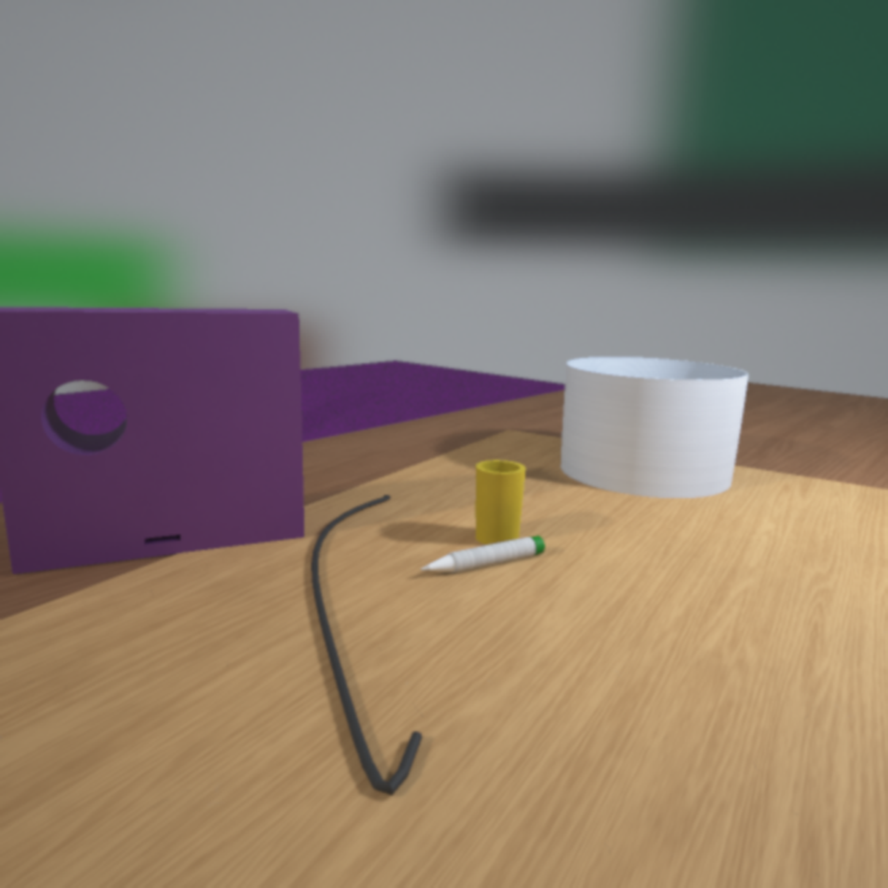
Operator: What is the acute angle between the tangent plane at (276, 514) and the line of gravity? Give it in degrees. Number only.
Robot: 0
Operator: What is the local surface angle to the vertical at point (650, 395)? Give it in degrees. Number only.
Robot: 0
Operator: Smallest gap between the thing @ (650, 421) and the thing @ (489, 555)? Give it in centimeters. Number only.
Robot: 15.5
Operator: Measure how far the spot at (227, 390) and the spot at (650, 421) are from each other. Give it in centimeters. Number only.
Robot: 32.6
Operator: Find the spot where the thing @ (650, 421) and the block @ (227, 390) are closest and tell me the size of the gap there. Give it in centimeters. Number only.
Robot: 25.1
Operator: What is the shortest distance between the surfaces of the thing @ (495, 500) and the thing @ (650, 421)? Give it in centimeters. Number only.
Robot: 13.7
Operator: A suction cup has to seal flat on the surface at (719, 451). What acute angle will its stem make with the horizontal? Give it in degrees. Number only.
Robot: 1
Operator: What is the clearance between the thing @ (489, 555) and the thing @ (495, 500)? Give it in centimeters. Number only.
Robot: 1.2
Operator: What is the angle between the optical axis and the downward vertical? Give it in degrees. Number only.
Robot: 76
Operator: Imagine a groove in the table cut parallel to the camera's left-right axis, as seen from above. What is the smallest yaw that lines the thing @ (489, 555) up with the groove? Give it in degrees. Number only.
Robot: 29
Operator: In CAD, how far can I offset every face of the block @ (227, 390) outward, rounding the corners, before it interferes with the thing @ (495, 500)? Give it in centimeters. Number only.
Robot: 11.3
